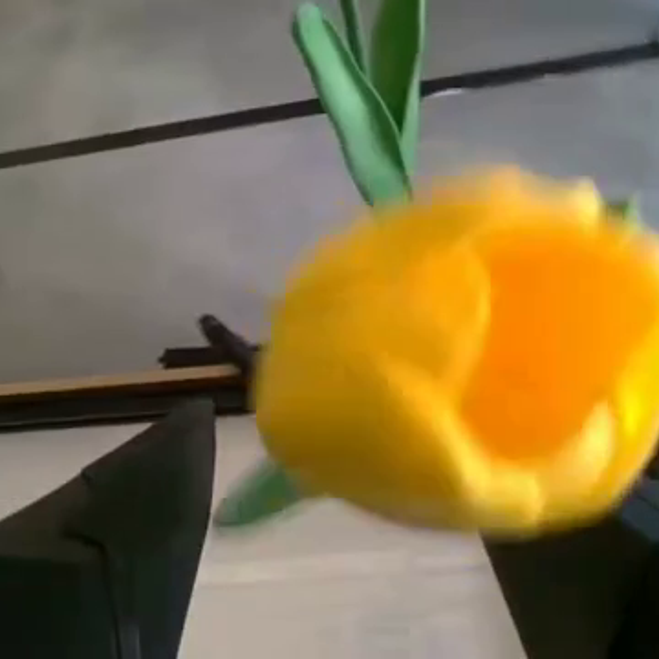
Lining up with the yellow tulip at x=475, y=367 — what's the left/right and up/down move for the gripper? Use a full sentence.
=> To aim the arm at the yellow tulip at x=475, y=367, jog it 0.008 metres to the right and 0.032 metres up.
